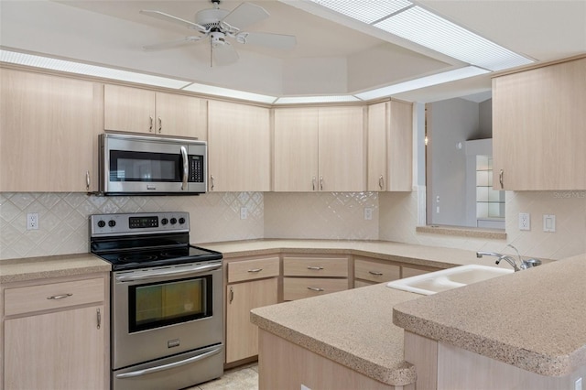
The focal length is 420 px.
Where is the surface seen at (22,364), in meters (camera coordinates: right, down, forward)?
(-1.55, 0.97, 2.38)

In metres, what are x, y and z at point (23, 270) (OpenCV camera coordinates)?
(-1.57, 0.44, 2.42)

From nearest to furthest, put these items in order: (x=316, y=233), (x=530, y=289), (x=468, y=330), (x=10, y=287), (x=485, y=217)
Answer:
(x=468, y=330), (x=530, y=289), (x=10, y=287), (x=316, y=233), (x=485, y=217)

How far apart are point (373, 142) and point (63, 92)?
2.40 metres

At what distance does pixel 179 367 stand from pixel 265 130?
205 cm

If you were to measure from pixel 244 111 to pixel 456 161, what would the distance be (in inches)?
172

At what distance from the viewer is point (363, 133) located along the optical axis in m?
3.67

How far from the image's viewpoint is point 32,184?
2641 mm

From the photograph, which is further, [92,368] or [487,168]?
[487,168]

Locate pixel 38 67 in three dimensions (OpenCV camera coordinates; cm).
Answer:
(-161, -81, 263)

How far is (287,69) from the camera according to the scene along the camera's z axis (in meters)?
3.52

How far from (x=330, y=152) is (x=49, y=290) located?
92.4 inches

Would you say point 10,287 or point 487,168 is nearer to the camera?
point 10,287

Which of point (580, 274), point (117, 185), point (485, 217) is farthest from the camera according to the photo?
point (485, 217)

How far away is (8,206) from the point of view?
2.80 m

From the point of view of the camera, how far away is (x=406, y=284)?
6.51ft

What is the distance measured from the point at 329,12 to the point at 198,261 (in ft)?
6.13

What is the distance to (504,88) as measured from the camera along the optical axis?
2760 mm

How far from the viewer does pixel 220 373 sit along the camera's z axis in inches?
120

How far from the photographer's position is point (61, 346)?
248 centimetres

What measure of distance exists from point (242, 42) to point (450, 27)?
1.13m

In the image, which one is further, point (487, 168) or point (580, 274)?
point (487, 168)

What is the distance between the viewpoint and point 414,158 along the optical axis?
3.74 metres
